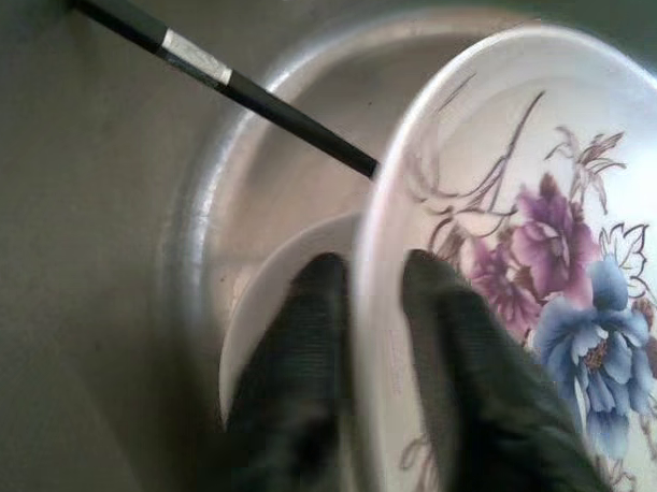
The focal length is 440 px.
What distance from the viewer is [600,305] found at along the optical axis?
147 millimetres

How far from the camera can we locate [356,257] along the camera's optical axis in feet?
0.293

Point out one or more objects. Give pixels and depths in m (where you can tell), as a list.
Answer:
- black chopstick (226,76)
- flowered plate (527,255): 0.137 m
- white dish (263,309)

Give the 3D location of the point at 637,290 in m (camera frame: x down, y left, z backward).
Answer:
(0.016, -0.112, -0.155)

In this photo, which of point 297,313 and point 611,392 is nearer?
point 297,313

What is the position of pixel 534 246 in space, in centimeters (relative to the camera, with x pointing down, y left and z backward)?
(0.0, -6.6, -13.8)

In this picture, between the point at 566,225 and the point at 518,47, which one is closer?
the point at 518,47

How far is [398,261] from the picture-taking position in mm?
93

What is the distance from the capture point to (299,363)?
0.214 feet

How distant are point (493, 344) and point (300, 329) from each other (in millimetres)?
31

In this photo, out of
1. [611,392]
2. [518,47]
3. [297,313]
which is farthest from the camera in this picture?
[611,392]

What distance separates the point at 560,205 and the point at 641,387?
0.227 feet

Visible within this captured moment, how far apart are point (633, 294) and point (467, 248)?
76 millimetres

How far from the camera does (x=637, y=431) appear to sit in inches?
5.73

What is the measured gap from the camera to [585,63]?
0.440ft

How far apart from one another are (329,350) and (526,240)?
9.6 centimetres

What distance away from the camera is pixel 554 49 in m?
0.126

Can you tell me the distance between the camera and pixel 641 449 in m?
0.145
